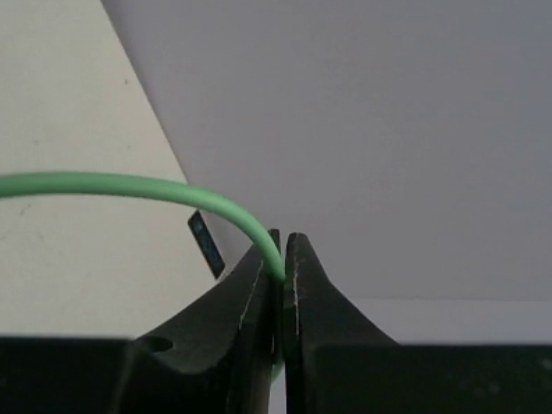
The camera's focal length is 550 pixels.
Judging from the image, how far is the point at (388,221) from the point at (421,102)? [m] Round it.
Approximately 0.18 metres.
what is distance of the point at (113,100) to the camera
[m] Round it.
Approximately 0.66 metres.
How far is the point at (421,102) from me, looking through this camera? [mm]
Approximately 587 millimetres.
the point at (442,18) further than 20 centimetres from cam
Yes.
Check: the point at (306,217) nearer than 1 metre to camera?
Yes.
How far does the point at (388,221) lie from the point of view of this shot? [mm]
Approximately 700 millimetres.
